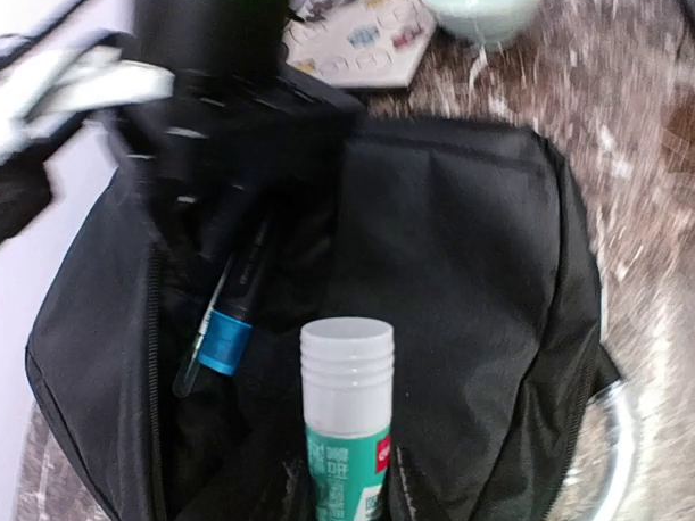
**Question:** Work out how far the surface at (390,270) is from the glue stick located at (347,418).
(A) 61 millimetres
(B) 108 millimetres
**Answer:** B

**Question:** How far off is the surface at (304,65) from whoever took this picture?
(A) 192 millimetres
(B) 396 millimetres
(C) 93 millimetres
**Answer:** B

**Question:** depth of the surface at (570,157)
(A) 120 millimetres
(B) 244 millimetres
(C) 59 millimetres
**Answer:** B

